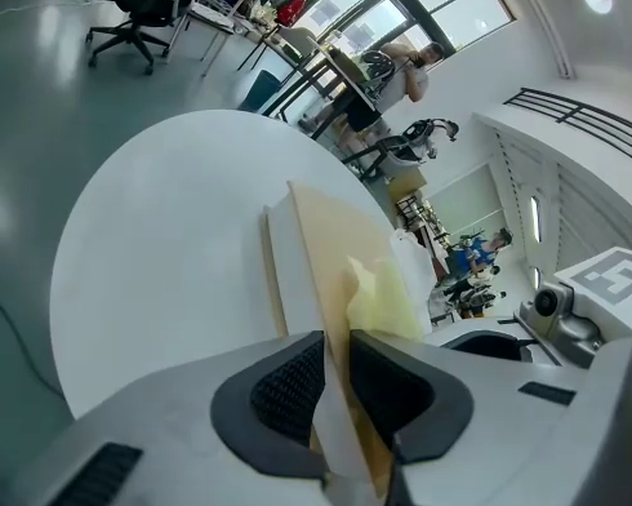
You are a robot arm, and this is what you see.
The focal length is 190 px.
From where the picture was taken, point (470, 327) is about 12 cm away.
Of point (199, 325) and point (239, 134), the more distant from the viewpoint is point (239, 134).
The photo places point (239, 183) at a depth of 17 cm.
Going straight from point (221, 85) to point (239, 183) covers 182 cm.
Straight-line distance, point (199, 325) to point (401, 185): 467 cm.
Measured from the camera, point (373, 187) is 309 cm away.
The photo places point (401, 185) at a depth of 401 cm.
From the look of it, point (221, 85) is 121 cm from the camera.
